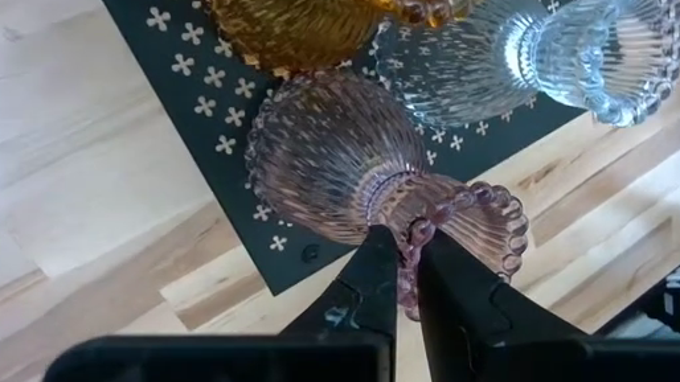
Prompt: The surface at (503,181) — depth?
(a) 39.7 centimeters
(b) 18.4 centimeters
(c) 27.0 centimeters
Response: (a) 39.7 centimeters

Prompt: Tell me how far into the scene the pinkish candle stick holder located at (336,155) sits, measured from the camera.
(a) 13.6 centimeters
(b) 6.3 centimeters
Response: (a) 13.6 centimeters

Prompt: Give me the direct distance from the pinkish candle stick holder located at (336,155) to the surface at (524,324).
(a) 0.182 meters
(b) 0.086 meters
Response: (b) 0.086 meters

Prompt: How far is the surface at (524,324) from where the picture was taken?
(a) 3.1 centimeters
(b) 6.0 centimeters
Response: (b) 6.0 centimeters

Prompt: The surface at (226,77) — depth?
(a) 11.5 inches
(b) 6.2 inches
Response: (b) 6.2 inches

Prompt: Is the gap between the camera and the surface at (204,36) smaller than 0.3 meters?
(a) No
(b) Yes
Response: (b) Yes

